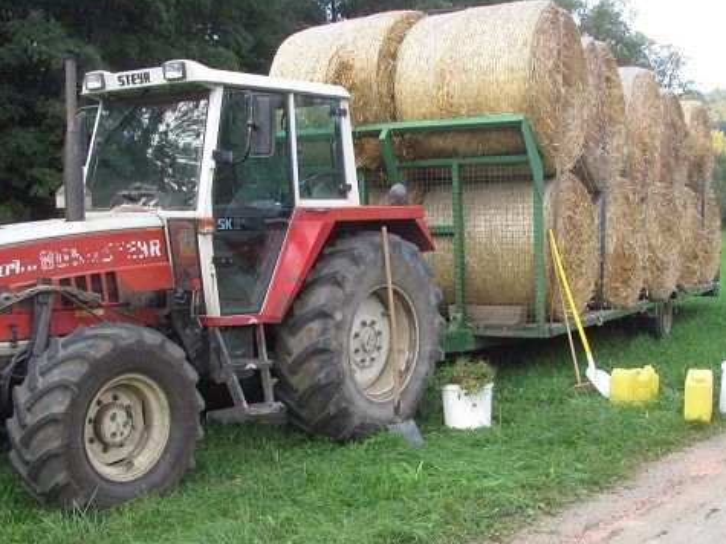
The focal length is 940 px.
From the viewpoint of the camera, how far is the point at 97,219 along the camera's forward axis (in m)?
5.49

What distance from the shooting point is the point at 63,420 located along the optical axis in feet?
14.4

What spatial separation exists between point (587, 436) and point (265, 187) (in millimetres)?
2674

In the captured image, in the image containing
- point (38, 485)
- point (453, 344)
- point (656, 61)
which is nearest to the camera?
point (38, 485)

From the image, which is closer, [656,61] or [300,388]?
[300,388]

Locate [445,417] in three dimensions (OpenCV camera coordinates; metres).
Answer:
(0.58, 1.02, 6.56)

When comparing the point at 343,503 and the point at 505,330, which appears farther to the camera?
the point at 505,330

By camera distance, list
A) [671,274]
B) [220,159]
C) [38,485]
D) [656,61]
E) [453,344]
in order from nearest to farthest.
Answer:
[38,485], [220,159], [453,344], [671,274], [656,61]

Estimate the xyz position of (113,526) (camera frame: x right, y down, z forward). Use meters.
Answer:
(-1.17, 1.20, 4.43)

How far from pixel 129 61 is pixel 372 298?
19.5 m

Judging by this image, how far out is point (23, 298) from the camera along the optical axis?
480 centimetres

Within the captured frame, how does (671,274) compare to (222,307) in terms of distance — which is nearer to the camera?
(222,307)

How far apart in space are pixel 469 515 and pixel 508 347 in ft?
16.4

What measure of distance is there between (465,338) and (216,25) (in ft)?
69.5

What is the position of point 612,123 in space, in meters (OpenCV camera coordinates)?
(2.44, -1.46, 9.17)

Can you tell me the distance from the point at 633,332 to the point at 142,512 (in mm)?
7338

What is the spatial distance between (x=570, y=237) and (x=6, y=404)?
5.10 m

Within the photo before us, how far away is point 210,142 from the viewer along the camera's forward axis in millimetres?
5449

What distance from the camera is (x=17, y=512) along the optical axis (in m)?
4.65

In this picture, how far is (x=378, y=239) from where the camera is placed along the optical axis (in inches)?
253

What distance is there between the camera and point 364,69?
813 cm

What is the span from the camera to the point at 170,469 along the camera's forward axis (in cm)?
494

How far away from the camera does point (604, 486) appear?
545 cm
